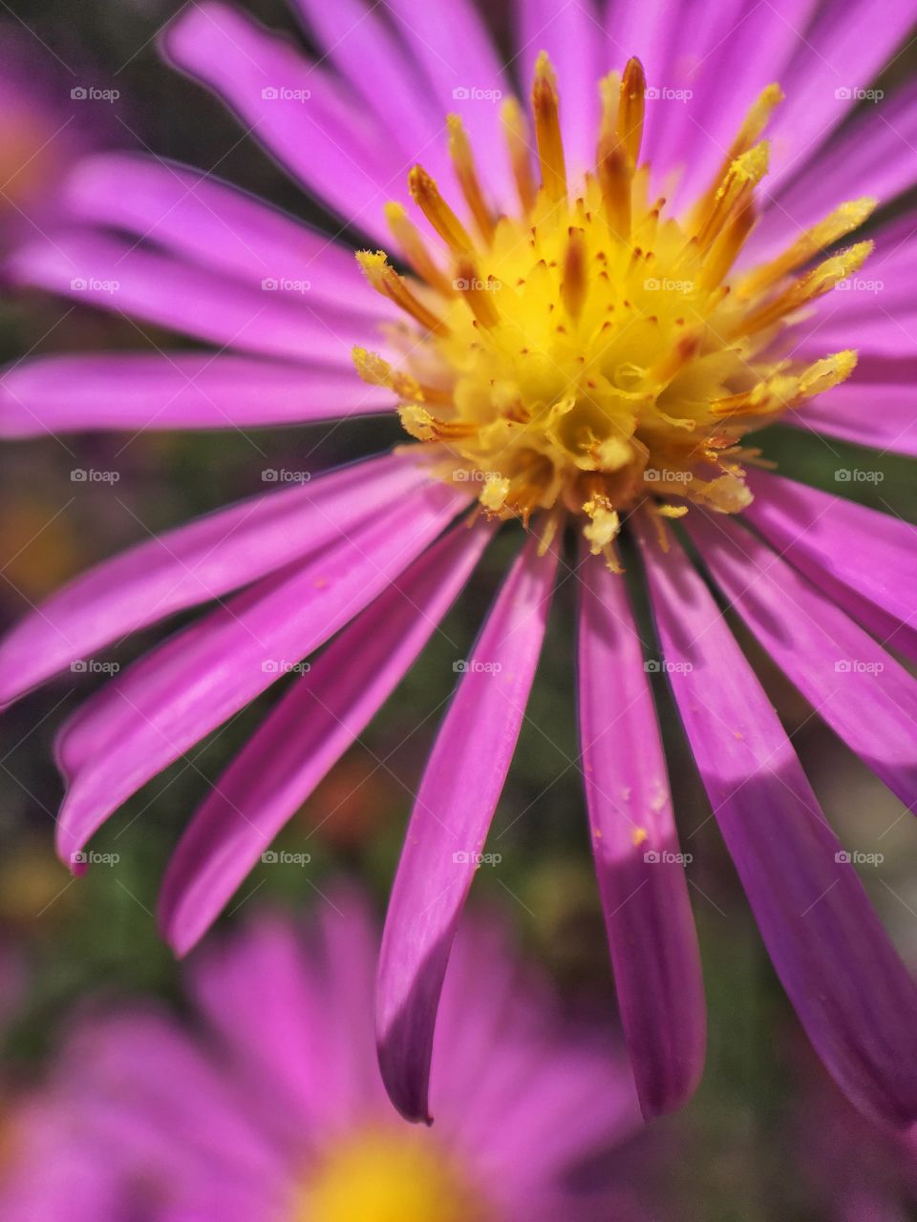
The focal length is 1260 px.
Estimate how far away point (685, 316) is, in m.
0.030
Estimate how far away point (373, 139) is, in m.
0.034
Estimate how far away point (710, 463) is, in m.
0.031
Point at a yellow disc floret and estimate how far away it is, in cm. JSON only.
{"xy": [601, 323], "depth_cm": 3.0}
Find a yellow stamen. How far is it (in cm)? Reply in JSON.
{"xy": [549, 131], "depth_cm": 3.1}
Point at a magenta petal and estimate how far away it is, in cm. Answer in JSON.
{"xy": [455, 828], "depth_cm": 2.8}
